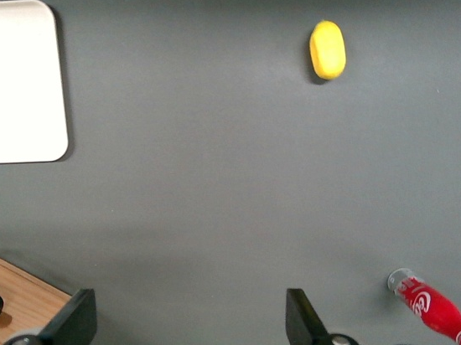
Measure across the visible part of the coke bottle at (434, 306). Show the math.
Physical span ~ 5.0 cm
Edge pixels: (423, 322), (443, 295)
Apparent span = sqrt((443 - 423)**2 + (322 - 295)**2) = 34 px
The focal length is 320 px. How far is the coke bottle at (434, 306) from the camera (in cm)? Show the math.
Depth = focal length * physical span / apparent span = 320 * 5.0 / 34 = 47.1 cm
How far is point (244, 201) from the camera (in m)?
0.563
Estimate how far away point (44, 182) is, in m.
0.570
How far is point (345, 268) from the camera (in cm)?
57.8
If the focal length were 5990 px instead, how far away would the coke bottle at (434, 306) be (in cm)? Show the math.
Depth = focal length * physical span / apparent span = 5990 * 5.0 / 34 = 880.9 cm
